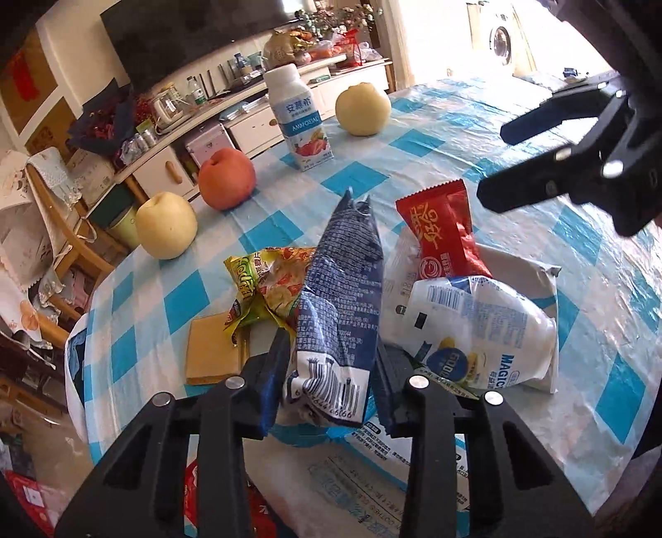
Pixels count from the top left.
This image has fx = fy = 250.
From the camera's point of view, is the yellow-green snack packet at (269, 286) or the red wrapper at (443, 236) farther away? the yellow-green snack packet
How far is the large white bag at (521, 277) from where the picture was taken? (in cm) roughly 13.1 cm
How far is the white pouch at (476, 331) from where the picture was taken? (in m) roughly 0.113 m
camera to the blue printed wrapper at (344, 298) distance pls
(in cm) roughly 10.7 cm
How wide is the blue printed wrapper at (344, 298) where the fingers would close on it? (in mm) roughly 35 mm
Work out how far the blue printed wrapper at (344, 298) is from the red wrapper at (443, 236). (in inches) roughly 3.3 in
